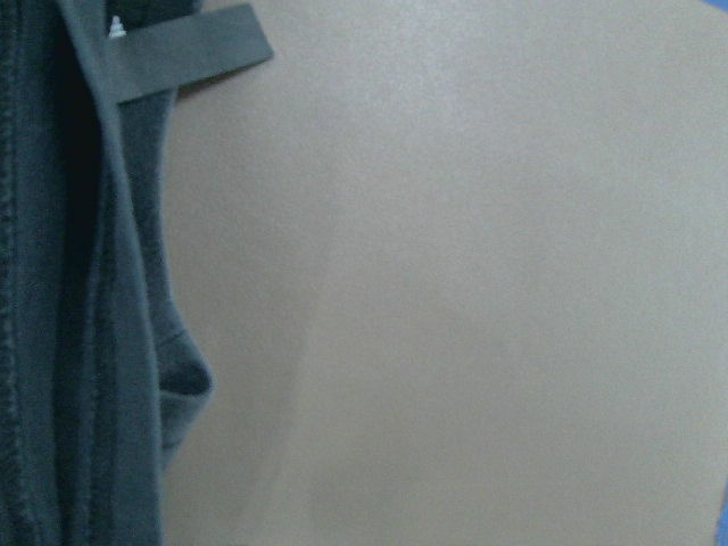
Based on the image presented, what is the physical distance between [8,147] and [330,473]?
0.125 meters

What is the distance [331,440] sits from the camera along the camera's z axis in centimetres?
16.3

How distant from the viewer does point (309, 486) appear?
0.162 m

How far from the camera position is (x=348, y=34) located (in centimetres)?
16.0

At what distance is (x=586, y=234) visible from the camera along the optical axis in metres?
0.182

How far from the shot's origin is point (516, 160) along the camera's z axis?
175mm

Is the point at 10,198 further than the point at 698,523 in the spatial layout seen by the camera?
No

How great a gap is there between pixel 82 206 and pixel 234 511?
0.097 meters

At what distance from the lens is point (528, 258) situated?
0.580 feet

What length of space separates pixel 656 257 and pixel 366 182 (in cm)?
11.0

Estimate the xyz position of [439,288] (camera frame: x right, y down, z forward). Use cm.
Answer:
(2.4, 0.6, 17.0)

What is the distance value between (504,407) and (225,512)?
9.4 cm

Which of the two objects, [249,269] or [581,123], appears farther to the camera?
[581,123]

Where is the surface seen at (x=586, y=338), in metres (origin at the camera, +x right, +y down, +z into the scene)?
(0.077, 0.023, 0.183)

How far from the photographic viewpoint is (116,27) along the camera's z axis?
13.7 cm

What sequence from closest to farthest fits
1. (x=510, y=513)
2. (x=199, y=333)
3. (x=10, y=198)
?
(x=10, y=198) < (x=199, y=333) < (x=510, y=513)

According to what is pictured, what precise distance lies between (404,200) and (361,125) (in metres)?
0.027

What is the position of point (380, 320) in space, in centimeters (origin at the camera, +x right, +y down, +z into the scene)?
(0.5, 1.5, 16.5)

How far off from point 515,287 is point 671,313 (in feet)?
0.209

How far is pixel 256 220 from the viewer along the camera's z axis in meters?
0.155

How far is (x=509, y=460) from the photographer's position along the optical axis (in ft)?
0.583

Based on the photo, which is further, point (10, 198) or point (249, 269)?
point (249, 269)

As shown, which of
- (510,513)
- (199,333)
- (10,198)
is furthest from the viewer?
(510,513)
